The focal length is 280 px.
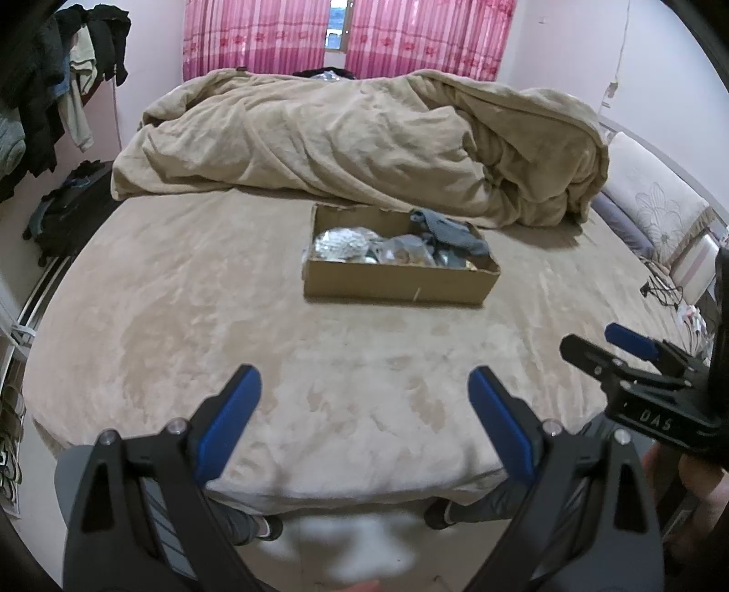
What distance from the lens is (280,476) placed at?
8.51 inches

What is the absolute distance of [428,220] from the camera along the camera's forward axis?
381mm

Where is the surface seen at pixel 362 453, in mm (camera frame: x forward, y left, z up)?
(242, 0, -155)

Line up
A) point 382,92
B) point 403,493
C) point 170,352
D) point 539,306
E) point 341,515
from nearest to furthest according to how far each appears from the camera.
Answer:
1. point 403,493
2. point 170,352
3. point 539,306
4. point 341,515
5. point 382,92

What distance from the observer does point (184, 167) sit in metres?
0.460

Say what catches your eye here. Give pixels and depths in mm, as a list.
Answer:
- silvery packet [342,244]: 340 mm

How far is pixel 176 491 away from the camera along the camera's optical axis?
4.6cm

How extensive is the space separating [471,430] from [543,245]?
0.520 meters

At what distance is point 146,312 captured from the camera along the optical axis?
0.288 meters

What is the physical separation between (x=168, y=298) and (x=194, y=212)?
8.68 inches

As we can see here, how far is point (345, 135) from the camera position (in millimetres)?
461

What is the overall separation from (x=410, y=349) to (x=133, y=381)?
33.3 centimetres

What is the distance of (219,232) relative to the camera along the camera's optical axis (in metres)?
0.416

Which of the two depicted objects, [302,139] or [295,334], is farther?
[302,139]

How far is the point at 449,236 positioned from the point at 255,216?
0.327m

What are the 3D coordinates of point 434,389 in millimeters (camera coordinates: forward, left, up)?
(294, -82, -106)

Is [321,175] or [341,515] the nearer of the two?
[321,175]

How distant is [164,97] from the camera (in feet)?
1.357
